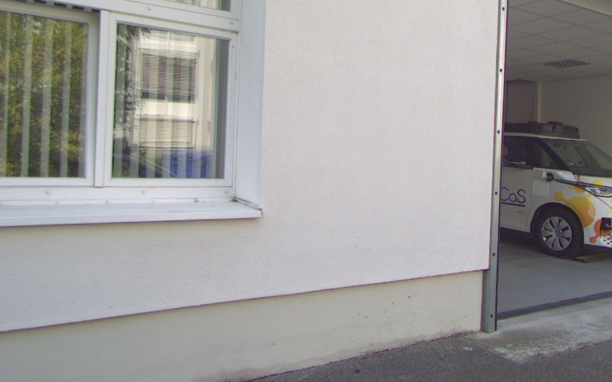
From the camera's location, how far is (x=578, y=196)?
7.35m

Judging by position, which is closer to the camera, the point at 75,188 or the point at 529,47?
the point at 75,188

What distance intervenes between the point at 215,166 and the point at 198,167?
0.38 feet

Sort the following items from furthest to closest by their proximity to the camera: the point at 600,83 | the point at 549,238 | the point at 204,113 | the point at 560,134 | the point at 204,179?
the point at 600,83
the point at 560,134
the point at 549,238
the point at 204,113
the point at 204,179

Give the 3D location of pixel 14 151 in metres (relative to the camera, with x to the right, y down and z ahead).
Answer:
(-1.64, -0.21, 2.82)

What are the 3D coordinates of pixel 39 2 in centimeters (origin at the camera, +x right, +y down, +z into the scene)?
(-164, -111, 302)

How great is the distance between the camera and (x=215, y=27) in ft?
11.8

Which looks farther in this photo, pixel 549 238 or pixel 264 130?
pixel 549 238

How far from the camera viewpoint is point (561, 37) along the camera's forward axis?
282 inches

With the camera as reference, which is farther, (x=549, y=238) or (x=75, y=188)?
(x=549, y=238)

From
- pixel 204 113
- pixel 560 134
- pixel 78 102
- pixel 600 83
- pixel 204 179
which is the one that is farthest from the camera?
pixel 600 83

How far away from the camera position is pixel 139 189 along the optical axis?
3166mm

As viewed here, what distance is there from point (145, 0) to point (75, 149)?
3.23ft

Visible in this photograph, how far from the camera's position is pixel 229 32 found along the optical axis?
341 centimetres

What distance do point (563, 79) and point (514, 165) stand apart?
3128 millimetres

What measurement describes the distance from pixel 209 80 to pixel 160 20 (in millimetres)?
529

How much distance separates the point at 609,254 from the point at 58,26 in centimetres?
761

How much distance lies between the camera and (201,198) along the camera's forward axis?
336 centimetres

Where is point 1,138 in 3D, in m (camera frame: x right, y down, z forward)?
(-1.76, -0.30, 2.89)

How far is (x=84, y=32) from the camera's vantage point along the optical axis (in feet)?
9.91

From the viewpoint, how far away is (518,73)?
1094 centimetres

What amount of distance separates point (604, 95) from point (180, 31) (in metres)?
8.77

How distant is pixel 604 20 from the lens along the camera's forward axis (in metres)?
6.21
